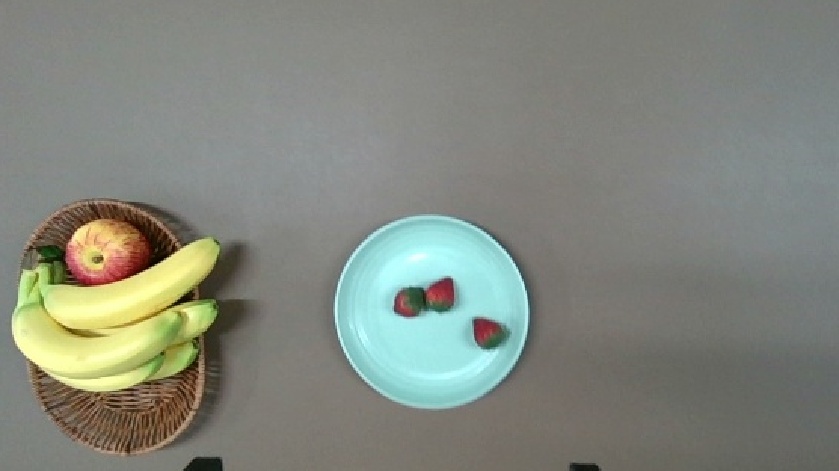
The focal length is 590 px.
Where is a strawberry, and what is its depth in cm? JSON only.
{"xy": [491, 332], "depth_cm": 58.1}
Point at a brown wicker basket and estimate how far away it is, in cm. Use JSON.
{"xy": [135, 420], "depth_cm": 65.7}
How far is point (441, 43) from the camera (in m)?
0.588
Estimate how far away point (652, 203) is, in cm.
58.7
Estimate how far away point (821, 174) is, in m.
0.567
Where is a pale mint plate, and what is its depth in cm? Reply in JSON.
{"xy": [423, 360], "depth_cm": 62.2}
